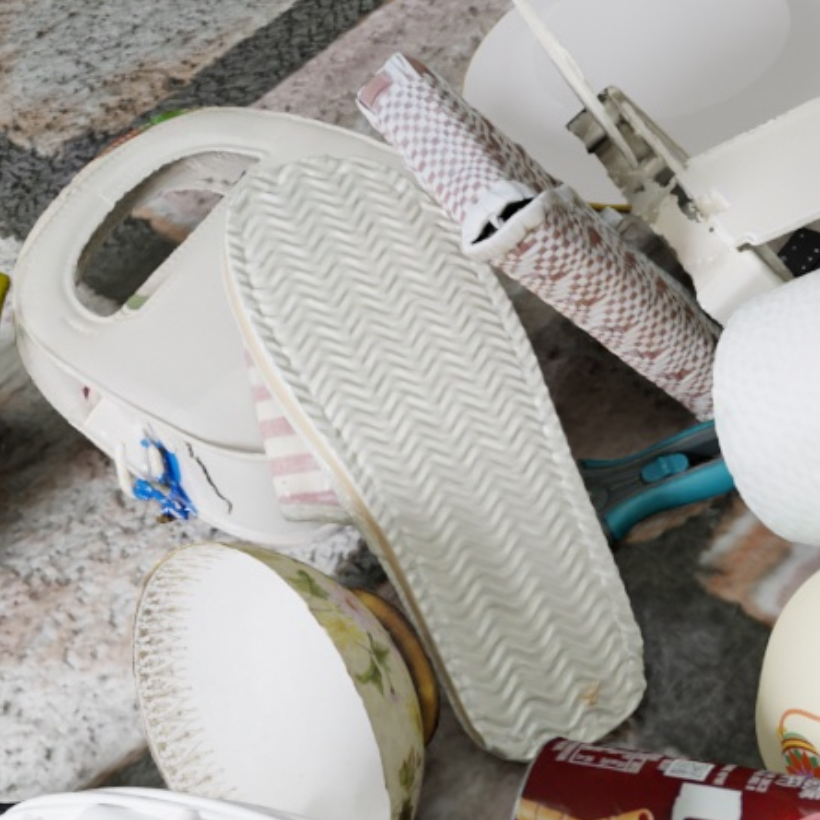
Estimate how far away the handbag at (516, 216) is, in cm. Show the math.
Opposite edges: (360, 90), (711, 388)
Physical size parallel to the image plane ≈ 19.5 cm
Size in pixels = √((711 - 360)² + (388 - 90)²) = 460 px
Focal length ≈ 1690 px
Distance = focal length × physical size / size in pixels = 1690 × 19.5 / 460 = 71.6 cm
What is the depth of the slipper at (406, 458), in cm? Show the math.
Opposite edges: (268, 163), (605, 737)
Physical size parallel to the image plane ≈ 26.7 cm
Size in pixels = √((605 - 268)² + (737 - 163)²) = 666 px
Distance = focal length × physical size / size in pixels = 1690 × 26.7 / 666 = 67.8 cm
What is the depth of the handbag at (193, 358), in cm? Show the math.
Opposite edges: (243, 107), (246, 541)
Physical size parallel to the image plane ≈ 20.0 cm
Size in pixels = √((246 - 243)² + (541 - 107)²) = 434 px
Distance = focal length × physical size / size in pixels = 1690 × 20.0 / 434 = 77.9 cm
